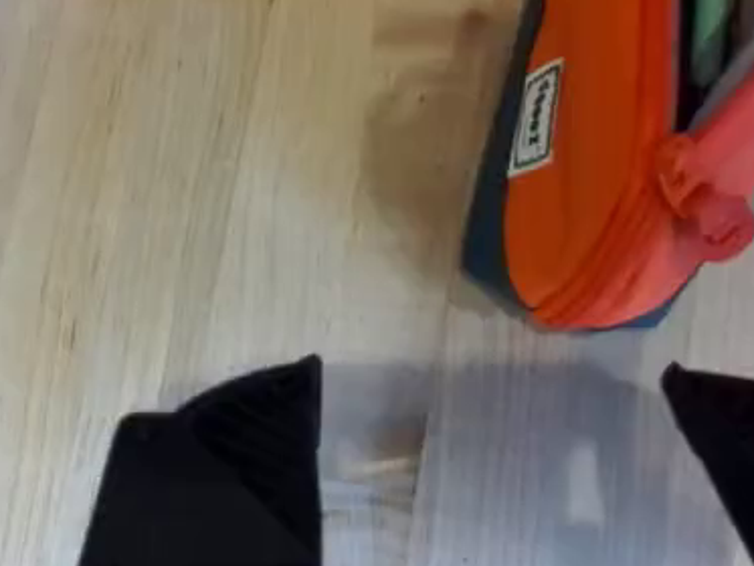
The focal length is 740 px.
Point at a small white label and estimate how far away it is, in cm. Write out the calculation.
Location: (536, 130)
Endpoints: (529, 171), (543, 65)
Apparent span = sqrt((543 - 529)**2 + (171 - 65)**2) = 107 px
Actual span ~ 3.7 cm
Depth = focal length * actual span / apparent span = 740 * 3.7 / 107 = 25.6 cm
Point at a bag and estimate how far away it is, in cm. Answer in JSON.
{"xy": [611, 195], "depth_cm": 21.4}
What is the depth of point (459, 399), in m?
0.28
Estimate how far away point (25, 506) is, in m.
0.30
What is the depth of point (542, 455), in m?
0.28
